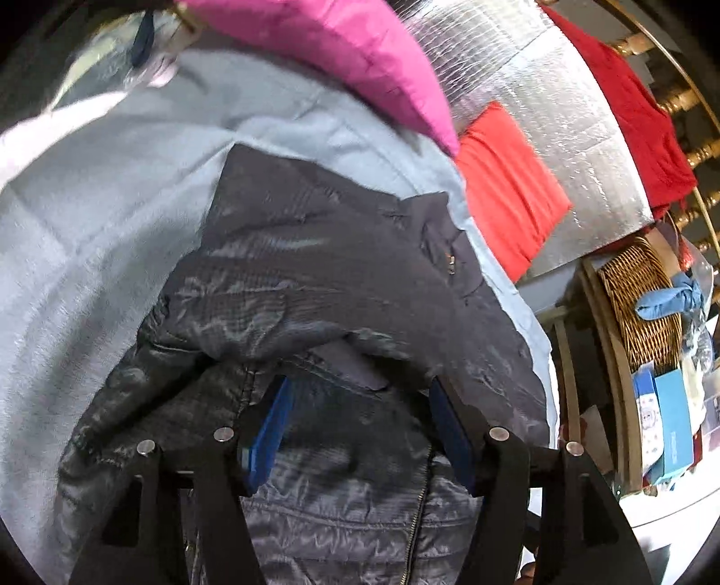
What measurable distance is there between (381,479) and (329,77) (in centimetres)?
40.3

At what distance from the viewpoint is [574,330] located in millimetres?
902

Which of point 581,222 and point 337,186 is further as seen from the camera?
point 581,222

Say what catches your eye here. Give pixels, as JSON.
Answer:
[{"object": "bed", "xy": [90, 216]}]

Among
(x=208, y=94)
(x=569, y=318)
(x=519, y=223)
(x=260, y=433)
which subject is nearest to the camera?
(x=260, y=433)

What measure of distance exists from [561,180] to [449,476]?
830 mm

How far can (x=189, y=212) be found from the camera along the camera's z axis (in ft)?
0.615

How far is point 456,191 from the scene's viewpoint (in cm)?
41.2

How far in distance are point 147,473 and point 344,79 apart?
1.167 ft

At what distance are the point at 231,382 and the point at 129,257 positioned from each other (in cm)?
13.9

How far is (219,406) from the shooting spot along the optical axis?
113mm

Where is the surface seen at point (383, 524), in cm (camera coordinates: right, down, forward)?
(1.7, 14.9, 14.8)

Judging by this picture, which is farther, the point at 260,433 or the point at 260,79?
the point at 260,79

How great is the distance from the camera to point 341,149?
27.2 cm

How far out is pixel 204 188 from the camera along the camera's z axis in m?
0.196

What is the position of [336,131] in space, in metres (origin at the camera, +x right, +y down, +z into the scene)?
(-0.025, -0.198, 0.263)

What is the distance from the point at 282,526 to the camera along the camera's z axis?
0.360 ft

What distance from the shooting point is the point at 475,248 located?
0.473 metres
